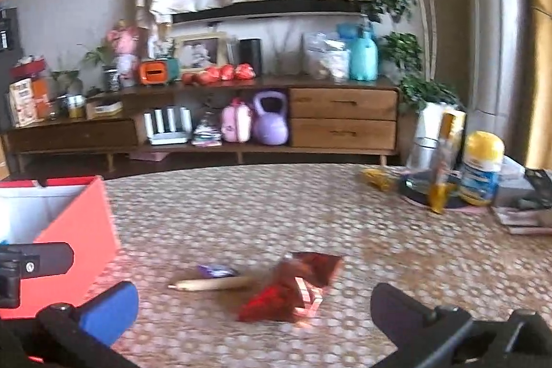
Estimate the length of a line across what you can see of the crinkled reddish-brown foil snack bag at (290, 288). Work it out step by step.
True size ≈ 5.1 cm
Endpoints: (273, 274), (316, 310)
Size in the image = √((316 − 273)² + (310 − 274)²) = 56 px
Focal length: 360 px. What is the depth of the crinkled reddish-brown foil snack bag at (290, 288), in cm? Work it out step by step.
Distance = focal length × true size / size in the image = 360 × 5.1 / 56 = 32.8 cm
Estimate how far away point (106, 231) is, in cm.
42.4
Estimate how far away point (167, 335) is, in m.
0.320
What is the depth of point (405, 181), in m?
0.576
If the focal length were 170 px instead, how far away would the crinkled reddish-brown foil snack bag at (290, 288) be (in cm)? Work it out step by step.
Distance = focal length × true size / size in the image = 170 × 5.1 / 56 = 15.5 cm
